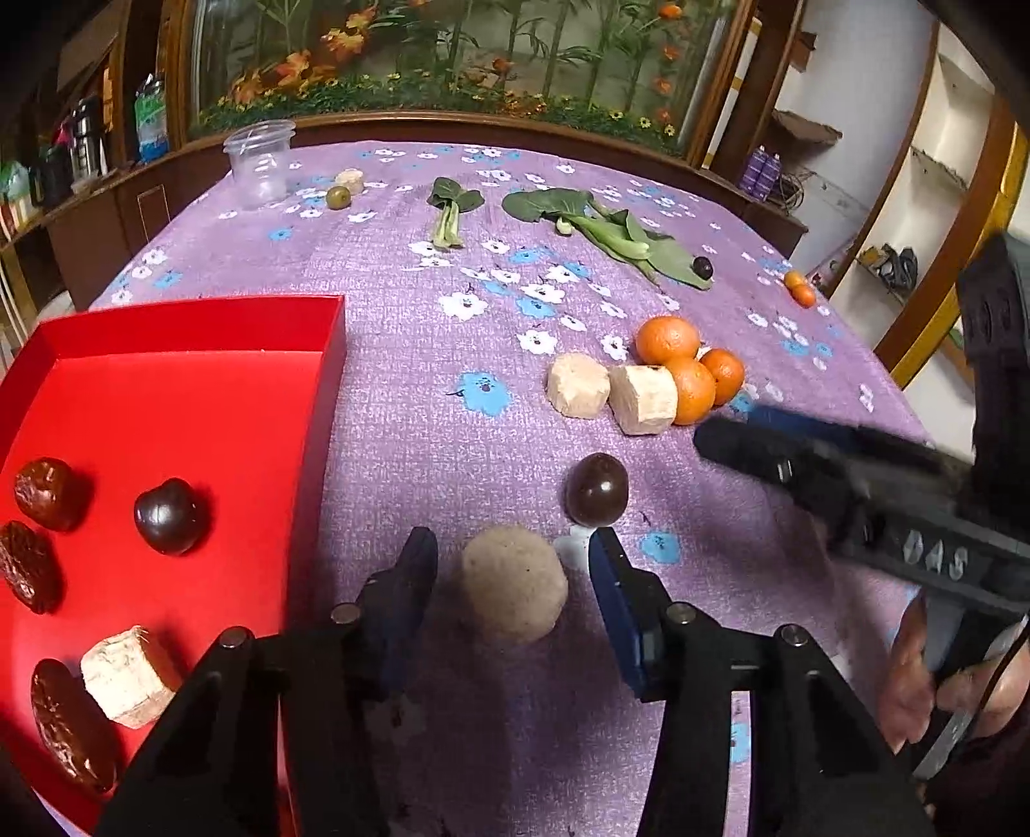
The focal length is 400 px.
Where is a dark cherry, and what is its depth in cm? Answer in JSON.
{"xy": [599, 481], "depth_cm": 14.0}
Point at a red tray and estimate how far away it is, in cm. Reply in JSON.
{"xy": [216, 393], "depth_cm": 14.8}
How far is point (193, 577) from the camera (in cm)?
10.0
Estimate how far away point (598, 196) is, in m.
0.44
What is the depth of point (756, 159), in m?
1.02
